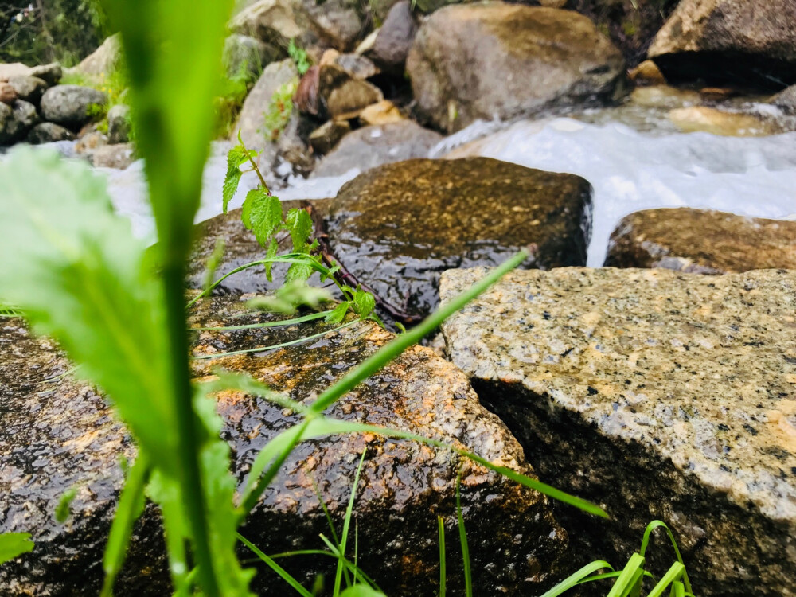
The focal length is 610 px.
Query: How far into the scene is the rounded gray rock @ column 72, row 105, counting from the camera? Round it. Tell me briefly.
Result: Depth: 344 centimetres.
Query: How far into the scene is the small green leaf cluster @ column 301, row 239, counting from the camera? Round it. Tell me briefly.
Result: Depth: 65 centimetres.
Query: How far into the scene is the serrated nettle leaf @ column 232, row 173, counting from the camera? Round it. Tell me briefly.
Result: Depth: 62 centimetres.
